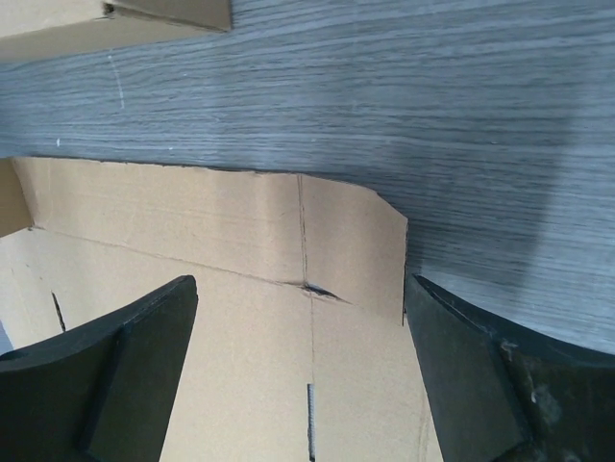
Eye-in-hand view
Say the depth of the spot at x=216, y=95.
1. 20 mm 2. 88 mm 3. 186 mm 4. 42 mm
3
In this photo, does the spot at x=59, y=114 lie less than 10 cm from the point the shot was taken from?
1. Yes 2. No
2
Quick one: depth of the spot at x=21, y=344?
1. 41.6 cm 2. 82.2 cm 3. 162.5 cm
1
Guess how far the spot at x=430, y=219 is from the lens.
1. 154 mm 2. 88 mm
1
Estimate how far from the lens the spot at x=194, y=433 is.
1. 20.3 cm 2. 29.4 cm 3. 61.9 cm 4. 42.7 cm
2
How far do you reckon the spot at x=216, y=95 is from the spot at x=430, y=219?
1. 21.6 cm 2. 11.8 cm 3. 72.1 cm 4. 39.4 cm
2
